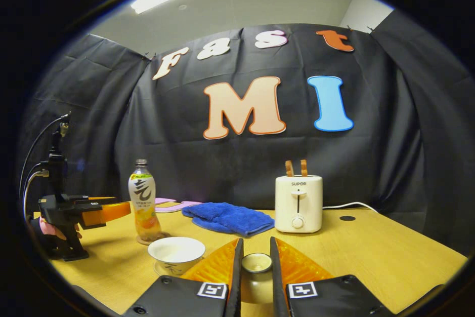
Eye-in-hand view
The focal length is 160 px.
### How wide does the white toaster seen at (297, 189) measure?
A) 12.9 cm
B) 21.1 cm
A

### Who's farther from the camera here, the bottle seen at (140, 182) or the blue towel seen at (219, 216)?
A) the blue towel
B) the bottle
A

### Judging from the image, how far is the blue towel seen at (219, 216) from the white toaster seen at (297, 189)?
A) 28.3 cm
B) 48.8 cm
A

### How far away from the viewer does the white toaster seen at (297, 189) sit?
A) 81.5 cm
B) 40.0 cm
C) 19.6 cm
B

